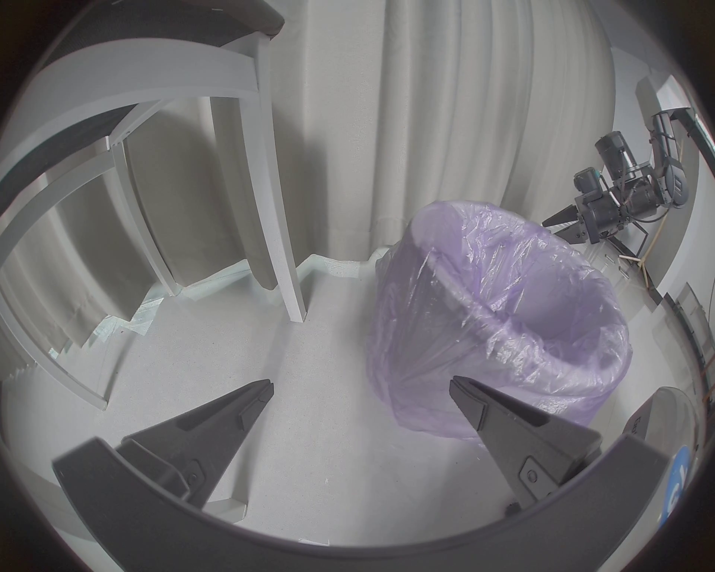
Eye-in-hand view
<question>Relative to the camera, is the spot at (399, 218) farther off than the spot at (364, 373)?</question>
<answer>yes</answer>
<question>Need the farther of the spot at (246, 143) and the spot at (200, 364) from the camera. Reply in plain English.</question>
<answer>It's the spot at (200, 364).</answer>
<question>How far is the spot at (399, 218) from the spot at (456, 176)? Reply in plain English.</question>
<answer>Approximately 7.1 in.</answer>
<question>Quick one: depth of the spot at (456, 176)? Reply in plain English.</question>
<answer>Roughly 15.8 in.</answer>
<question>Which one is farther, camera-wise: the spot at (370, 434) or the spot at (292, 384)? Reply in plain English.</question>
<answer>The spot at (292, 384).</answer>
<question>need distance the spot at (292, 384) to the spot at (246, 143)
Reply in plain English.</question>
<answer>About 12.7 in.</answer>
